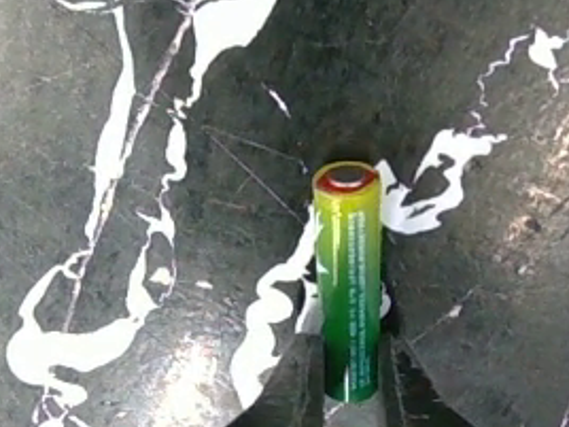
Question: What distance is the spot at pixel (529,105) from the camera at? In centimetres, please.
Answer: 12.3 centimetres

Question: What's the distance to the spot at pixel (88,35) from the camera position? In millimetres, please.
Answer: 121 millimetres

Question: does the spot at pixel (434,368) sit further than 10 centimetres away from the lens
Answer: Yep

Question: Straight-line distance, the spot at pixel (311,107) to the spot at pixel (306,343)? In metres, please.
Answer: 0.039 metres

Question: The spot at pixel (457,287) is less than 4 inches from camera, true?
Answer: Nope

